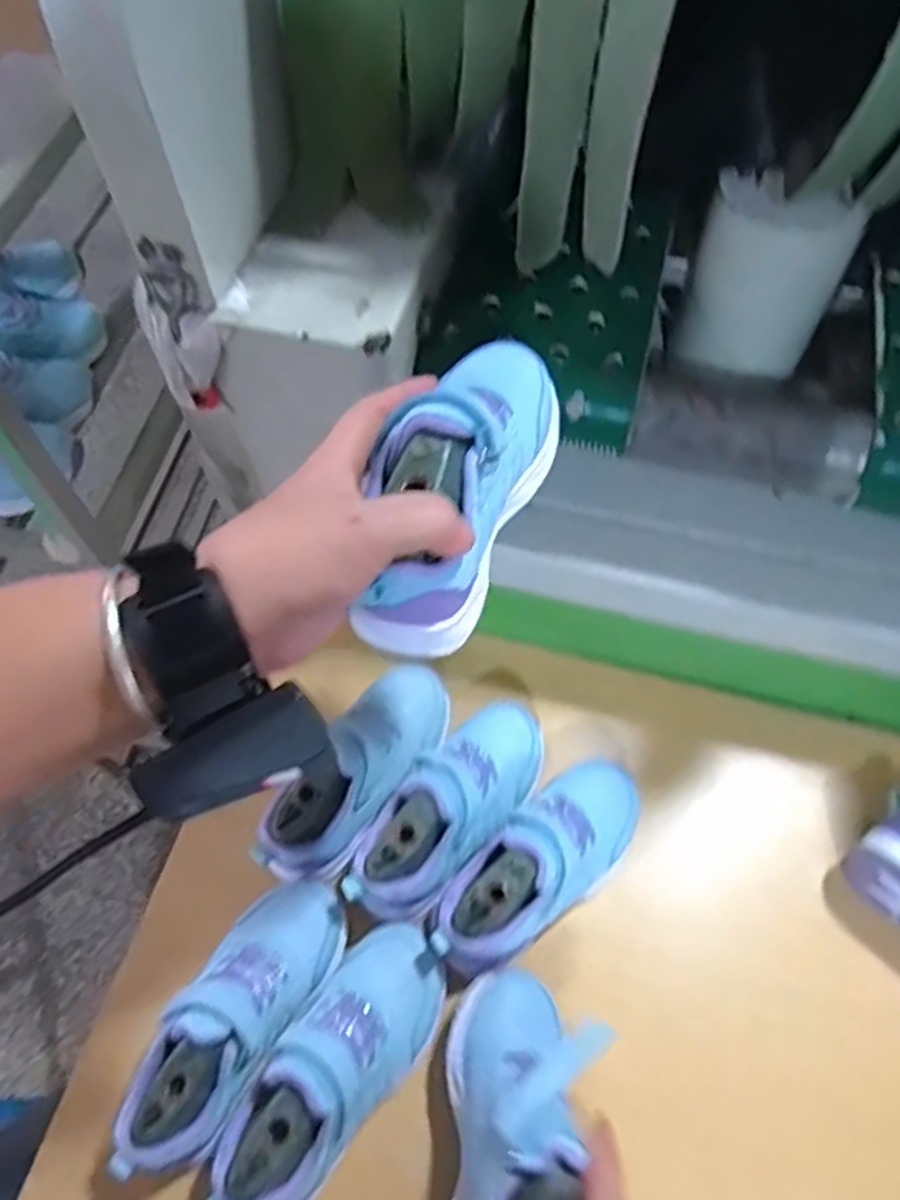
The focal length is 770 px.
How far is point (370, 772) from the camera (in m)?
0.53
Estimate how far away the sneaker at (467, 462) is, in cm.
37.0
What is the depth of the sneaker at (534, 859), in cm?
53.1
